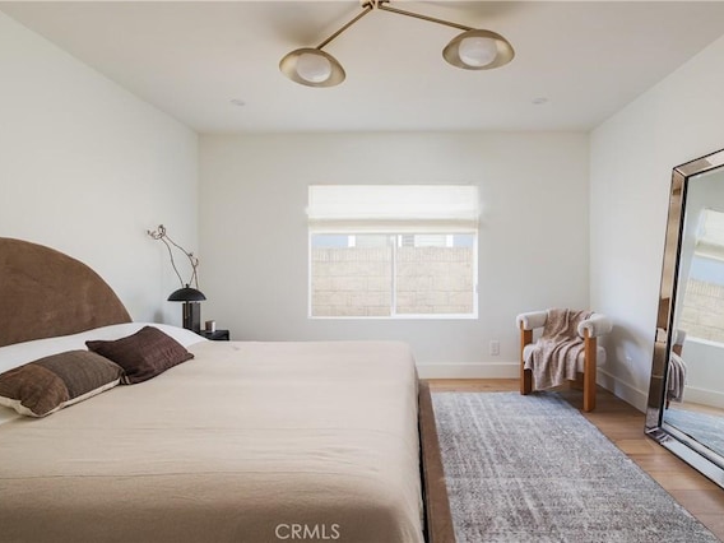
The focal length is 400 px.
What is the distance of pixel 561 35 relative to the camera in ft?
7.36

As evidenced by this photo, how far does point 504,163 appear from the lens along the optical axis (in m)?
3.99

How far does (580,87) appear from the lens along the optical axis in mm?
2916

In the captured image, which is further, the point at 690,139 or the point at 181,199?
the point at 181,199

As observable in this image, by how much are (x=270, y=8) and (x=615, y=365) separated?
3.76 m

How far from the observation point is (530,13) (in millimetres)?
2060

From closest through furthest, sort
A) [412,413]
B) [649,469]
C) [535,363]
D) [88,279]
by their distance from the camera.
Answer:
[412,413] < [649,469] < [88,279] < [535,363]

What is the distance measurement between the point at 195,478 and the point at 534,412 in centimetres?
274

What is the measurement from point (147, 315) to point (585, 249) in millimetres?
4086

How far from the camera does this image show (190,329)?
3453 millimetres

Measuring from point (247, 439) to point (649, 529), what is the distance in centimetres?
173

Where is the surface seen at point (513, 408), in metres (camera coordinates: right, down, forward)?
(1.20, 1.08, 3.13)

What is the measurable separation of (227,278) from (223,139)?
142 cm

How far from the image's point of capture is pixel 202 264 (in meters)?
4.18

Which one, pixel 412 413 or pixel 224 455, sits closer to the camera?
pixel 224 455

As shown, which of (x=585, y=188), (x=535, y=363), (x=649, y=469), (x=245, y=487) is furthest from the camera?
(x=585, y=188)

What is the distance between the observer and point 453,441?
255 centimetres

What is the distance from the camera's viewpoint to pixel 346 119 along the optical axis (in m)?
3.64

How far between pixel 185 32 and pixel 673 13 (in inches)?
104

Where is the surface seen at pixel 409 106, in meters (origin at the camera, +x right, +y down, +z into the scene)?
(0.40, -1.37, 3.32)

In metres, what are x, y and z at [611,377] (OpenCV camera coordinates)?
(2.26, 0.97, 3.56)

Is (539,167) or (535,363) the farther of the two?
(539,167)

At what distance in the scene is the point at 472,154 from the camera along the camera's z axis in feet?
13.1
